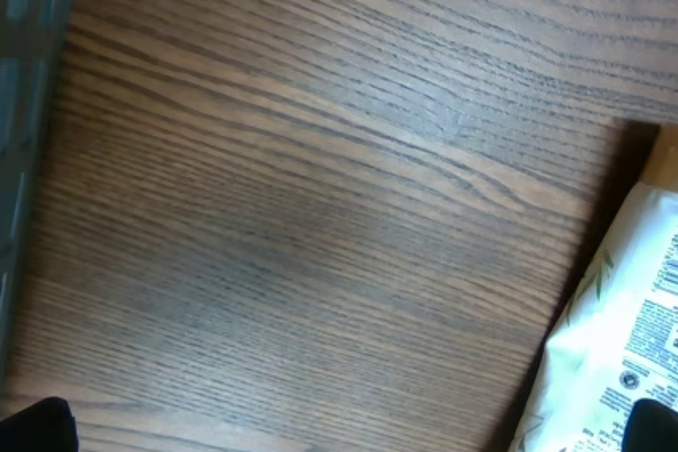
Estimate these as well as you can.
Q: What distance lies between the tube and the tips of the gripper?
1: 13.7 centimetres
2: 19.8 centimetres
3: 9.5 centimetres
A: 2
